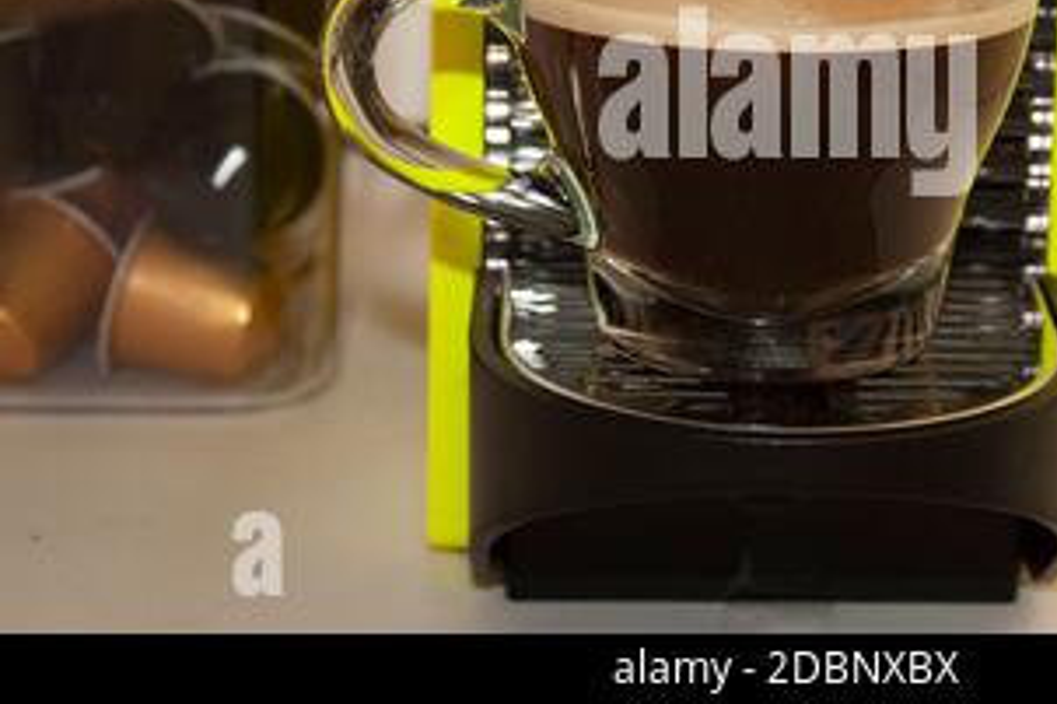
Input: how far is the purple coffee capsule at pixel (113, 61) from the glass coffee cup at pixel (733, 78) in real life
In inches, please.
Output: That's roughly 6.6 inches.
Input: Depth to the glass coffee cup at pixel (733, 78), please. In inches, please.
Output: Its depth is about 20.8 inches.
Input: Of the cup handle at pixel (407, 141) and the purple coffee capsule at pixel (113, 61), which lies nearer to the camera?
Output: The cup handle is in front.
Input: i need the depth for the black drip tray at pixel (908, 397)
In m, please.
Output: Maybe 0.557 metres.
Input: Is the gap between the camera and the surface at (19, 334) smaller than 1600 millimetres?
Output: yes
